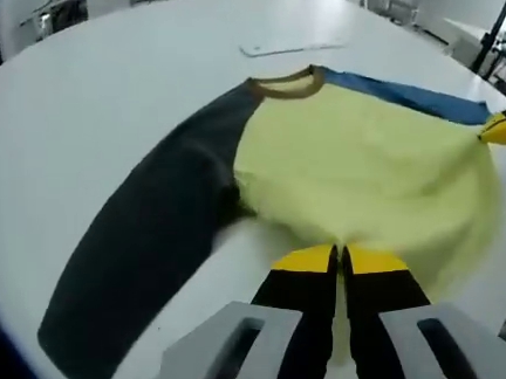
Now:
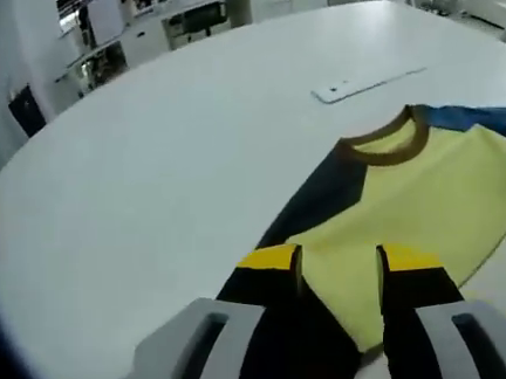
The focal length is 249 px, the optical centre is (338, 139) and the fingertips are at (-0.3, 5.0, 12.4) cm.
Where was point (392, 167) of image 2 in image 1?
[284, 101]
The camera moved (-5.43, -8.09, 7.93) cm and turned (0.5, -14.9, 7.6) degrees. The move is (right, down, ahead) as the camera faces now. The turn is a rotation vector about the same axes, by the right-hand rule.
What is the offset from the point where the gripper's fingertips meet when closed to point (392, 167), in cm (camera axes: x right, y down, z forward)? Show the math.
In image 1: (284, 101)
Lens distortion: small
Without the rotation = (284, 101) rotated by (-0.5, 14.9, -7.6) degrees = (345, 107)
Shift in y = 107 - 167 = -60 px
Pixels from centre = 107 - 139 = -32 px
Depth = (focal length * move down - pixels from centre * move ahead) / shift = (249 * (-8.09) - (-32) * 7.93) / (-60) = (-2014.41 - (-253.76)) / (-60) = -1760.65 / (-60) = 29.3 cm
Right of the camera: about 6.5 cm
Down from the camera: about 3.5 cm
From the fingertips = (right, down, depth) - fingertips = (6.5, 3.5, 29.3) - (-0.3, 5.0, 12.4) = (6.8, -1.5, 16.9) cm
If I closed now, would that point be between the fingertips? no
